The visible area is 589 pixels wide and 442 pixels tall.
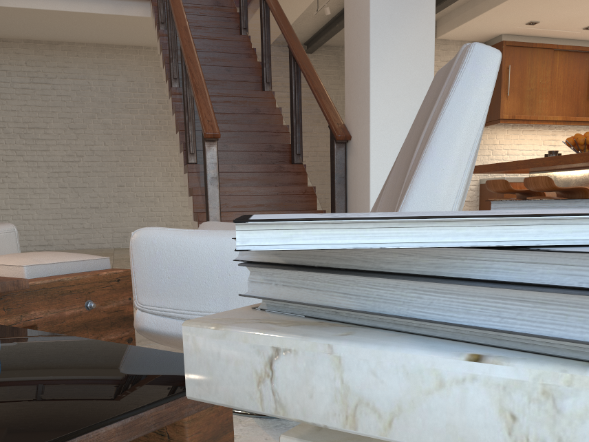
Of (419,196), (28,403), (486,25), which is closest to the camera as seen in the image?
(28,403)

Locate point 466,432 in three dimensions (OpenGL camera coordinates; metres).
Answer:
(0.09, -0.11, -0.30)

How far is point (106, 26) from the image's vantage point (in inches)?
324

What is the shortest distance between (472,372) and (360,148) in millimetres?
3831

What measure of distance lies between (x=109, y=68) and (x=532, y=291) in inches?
373

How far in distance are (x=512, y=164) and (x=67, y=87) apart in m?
6.42

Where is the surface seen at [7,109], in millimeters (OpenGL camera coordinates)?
(-3941, 1487, -8732)

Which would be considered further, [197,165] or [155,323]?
[197,165]

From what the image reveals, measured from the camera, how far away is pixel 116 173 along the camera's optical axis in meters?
9.13

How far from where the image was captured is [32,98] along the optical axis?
882 centimetres

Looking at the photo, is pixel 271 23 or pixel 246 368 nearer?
pixel 246 368

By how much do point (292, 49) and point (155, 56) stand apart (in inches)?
183

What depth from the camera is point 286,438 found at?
0.43m

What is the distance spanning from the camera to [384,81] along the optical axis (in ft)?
12.9

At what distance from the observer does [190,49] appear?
4.86 meters

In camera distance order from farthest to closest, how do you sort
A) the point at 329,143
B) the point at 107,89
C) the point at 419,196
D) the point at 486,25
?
the point at 107,89 → the point at 486,25 → the point at 329,143 → the point at 419,196

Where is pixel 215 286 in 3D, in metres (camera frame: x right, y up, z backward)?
(-0.18, -0.15, -1.37)

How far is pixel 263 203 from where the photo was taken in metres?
4.87

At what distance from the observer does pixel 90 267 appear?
2.22 meters

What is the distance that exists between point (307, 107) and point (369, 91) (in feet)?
3.66

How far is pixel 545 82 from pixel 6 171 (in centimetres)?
767

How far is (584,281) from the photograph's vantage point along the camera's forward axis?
279 millimetres

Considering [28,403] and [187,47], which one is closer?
[28,403]
